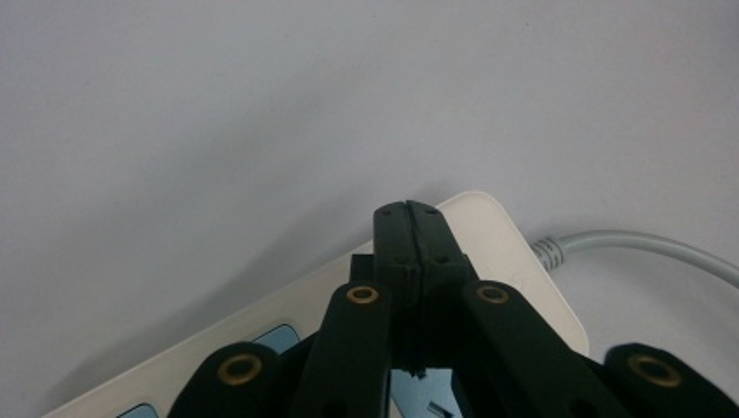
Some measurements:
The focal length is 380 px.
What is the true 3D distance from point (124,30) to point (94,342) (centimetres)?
13.6 centimetres.

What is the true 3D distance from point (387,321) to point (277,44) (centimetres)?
15.9 centimetres.

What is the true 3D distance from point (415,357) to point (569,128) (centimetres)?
15.7 centimetres.

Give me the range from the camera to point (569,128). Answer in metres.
0.188 metres.

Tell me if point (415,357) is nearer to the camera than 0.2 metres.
Yes.

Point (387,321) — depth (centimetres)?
6.5 centimetres.

